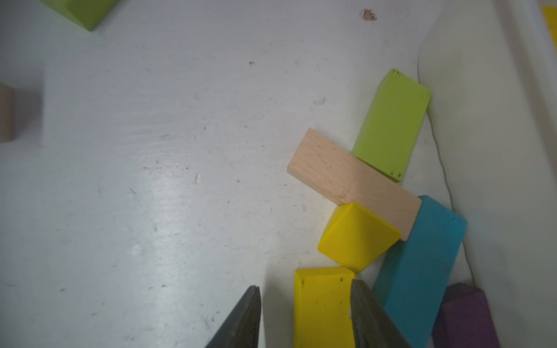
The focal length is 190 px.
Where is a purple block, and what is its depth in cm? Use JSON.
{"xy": [463, 329], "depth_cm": 9.7}
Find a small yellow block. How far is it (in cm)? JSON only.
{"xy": [358, 236], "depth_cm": 9.9}
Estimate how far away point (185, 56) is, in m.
0.122
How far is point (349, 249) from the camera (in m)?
0.102
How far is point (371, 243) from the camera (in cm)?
9.9
